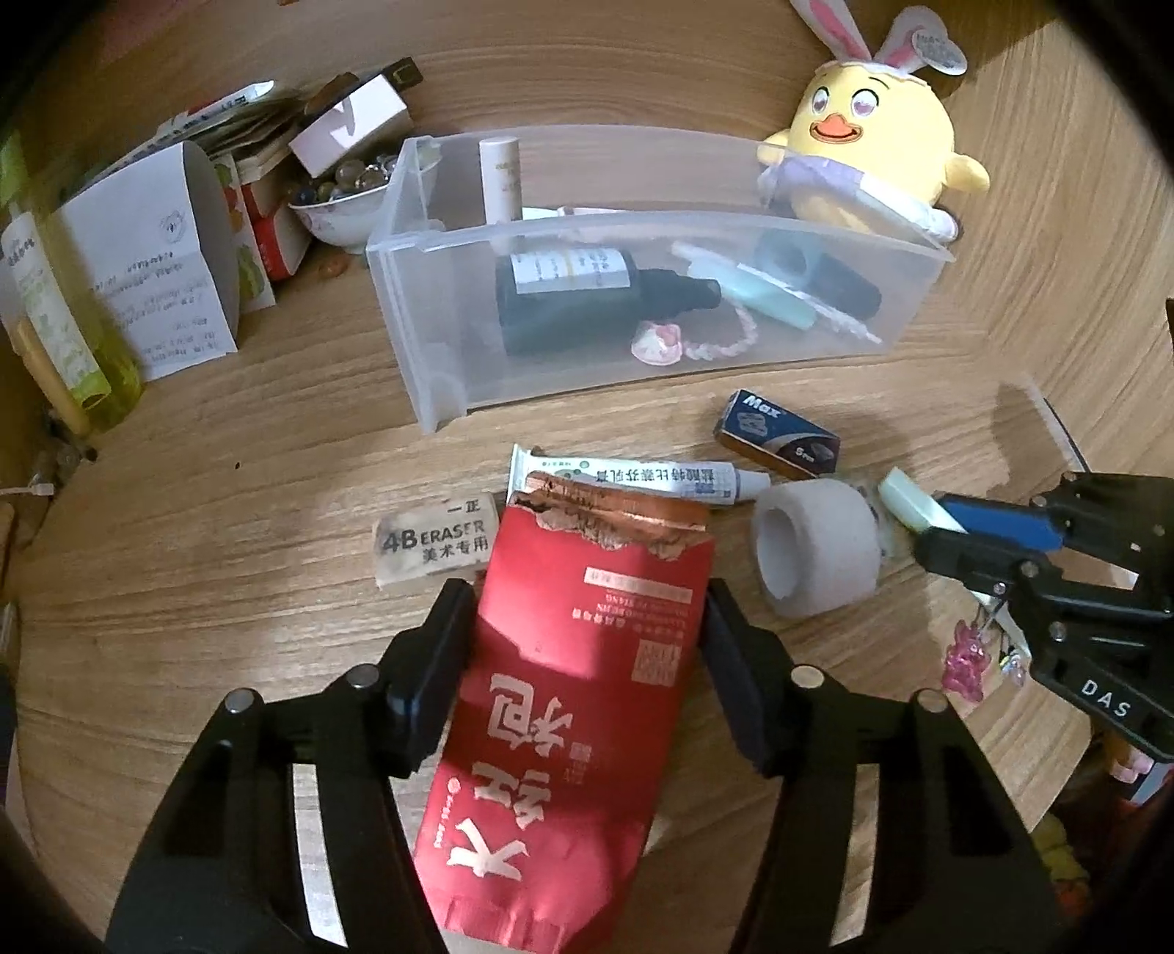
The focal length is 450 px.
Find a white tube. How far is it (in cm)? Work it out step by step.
Pixel: (711, 481)
Opposite edges: (511, 469), (769, 481)
Size in the image = sqrt((769 - 511)^2 + (481 - 469)^2) = 258 px
Real size: about 8.6 cm
Distance from the camera = focal length * real size / size in the image = 450 * 8.6 / 258 = 15.0 cm
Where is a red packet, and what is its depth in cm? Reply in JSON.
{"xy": [556, 750], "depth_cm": 8.9}
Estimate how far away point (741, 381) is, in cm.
18.8
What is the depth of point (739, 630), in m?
0.091
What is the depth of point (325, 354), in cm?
19.2
